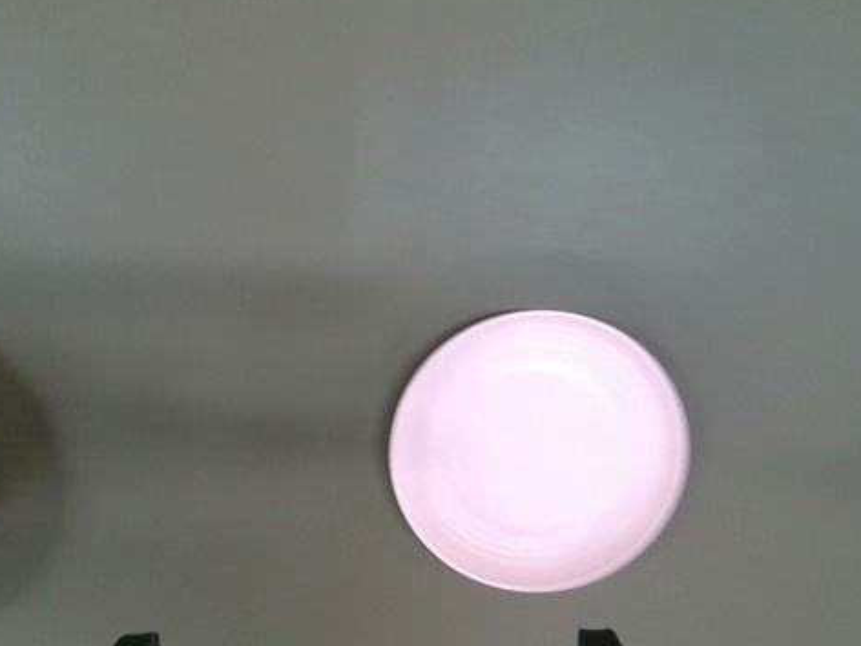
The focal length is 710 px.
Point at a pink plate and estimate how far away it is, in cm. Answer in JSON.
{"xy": [540, 442], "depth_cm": 48.8}
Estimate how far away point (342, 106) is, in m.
0.45
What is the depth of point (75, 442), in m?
0.51
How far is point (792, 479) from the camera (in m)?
0.50
